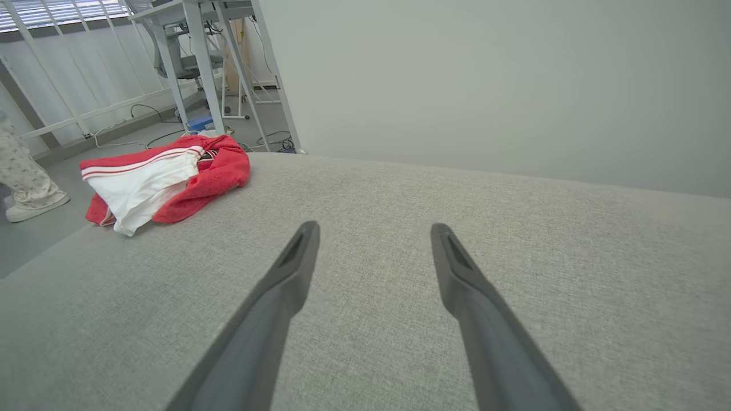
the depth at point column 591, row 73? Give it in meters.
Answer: Approximately 0.427 m
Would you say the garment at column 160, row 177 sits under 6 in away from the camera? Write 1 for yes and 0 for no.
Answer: 0
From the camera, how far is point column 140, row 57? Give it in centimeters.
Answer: Approximately 253.4 cm
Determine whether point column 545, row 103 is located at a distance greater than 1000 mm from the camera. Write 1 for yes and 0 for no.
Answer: 0
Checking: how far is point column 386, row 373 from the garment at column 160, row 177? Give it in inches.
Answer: Approximately 14.7 in
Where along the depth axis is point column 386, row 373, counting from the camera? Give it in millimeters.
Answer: Approximately 174 mm
